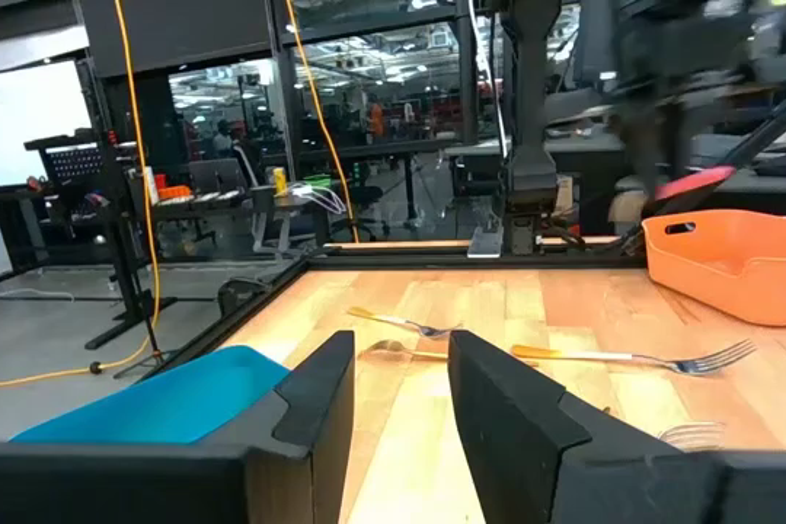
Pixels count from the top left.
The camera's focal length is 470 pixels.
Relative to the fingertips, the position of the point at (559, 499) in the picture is lower.
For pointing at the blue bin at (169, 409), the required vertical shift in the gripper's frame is down.
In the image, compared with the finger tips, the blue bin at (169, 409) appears lower.
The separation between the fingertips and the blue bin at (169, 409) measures 37.0 centimetres.
